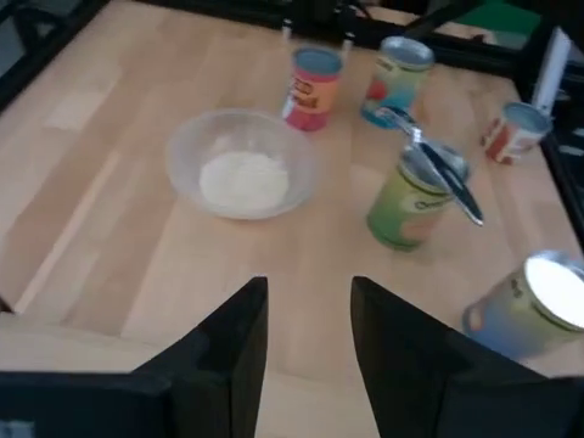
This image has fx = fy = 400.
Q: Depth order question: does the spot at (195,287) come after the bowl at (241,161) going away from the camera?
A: No.
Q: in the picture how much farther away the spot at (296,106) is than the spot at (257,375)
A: 16.7 inches.
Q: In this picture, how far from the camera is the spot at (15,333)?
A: 10.5 inches.
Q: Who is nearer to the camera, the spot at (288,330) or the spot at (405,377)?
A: The spot at (405,377).
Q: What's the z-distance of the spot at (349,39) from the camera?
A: 27.1 inches.
